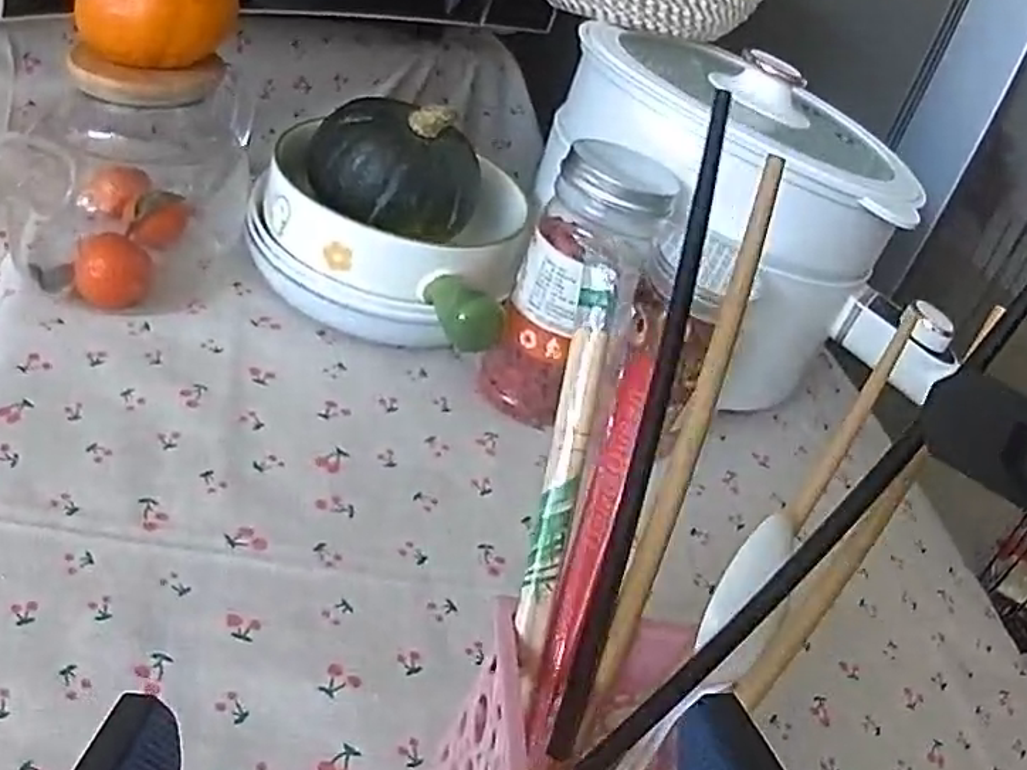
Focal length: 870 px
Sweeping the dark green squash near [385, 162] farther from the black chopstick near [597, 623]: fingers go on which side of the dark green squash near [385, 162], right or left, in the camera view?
Right

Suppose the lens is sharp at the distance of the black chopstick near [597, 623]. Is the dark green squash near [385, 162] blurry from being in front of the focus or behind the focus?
Behind the focus

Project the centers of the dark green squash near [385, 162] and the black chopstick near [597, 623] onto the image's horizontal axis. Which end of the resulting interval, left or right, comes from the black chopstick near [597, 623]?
Right

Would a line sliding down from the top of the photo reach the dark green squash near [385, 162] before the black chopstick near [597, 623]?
Yes

